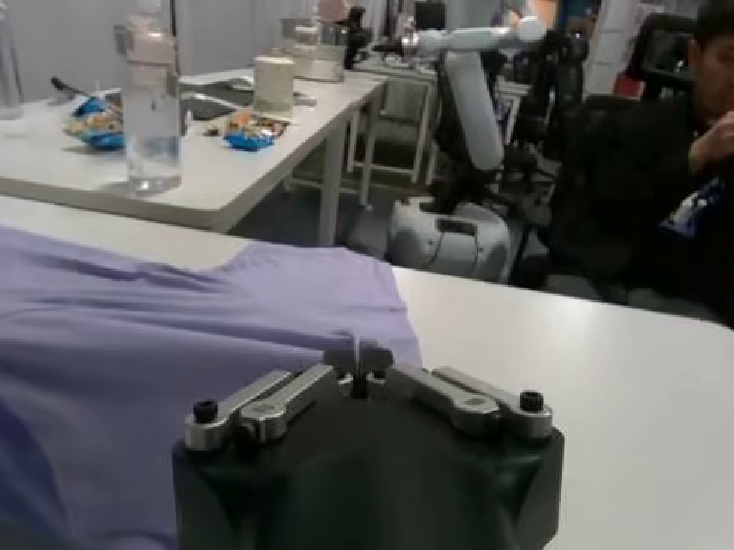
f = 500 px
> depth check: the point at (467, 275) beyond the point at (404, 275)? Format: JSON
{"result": true}
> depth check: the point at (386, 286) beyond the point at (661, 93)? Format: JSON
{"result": false}
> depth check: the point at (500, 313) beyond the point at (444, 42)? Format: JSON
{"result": false}
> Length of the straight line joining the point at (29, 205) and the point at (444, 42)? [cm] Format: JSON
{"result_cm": 157.1}
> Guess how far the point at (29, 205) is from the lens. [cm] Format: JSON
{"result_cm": 56.7}
